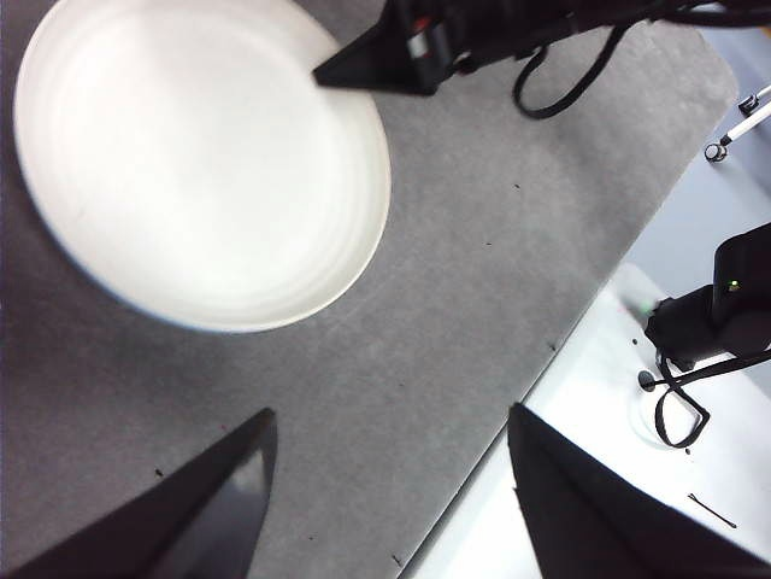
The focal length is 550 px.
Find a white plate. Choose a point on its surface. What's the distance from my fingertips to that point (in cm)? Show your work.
Where the fingertips would meet: pixel (398, 421), depth ≈ 12.3 cm
White plate: pixel (215, 186), depth ≈ 32.8 cm
Ahead = object depth - fingertip depth = 32.8 - 12.3 = 20.5 cm
Right of the fingertips ≈ -10.8 cm
Down from the fingertips ≈ -9.2 cm
Straight-line distance = √(ahead² + right² + down²) = √(20.5² + (-10.8)² + (-9.2)²) = 24.9 cm
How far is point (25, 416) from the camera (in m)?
0.300
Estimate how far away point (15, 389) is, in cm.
30.2
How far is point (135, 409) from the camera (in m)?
0.323
